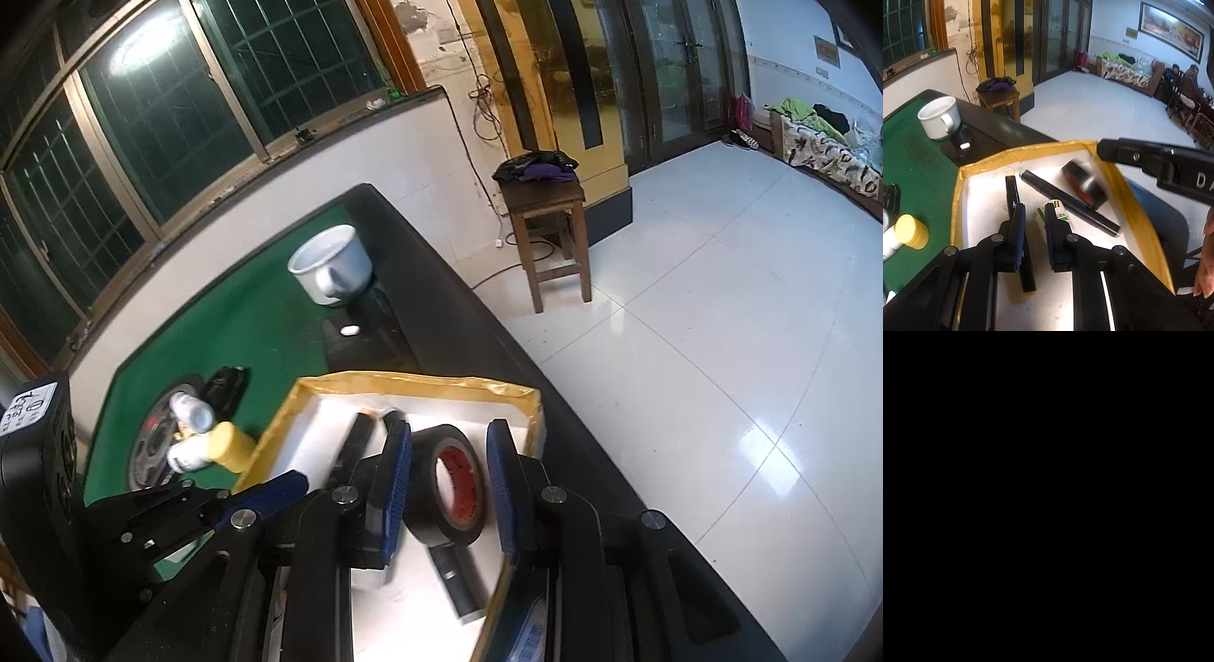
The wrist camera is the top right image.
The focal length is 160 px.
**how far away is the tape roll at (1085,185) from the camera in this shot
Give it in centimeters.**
About 17.0 centimeters.

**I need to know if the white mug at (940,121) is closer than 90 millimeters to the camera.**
No.

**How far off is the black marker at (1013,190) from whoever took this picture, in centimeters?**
About 18.1 centimeters.

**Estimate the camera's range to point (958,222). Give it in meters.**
About 0.139 meters.

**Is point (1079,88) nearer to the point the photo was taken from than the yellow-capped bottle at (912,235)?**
No.

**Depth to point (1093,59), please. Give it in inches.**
About 121.6 inches.

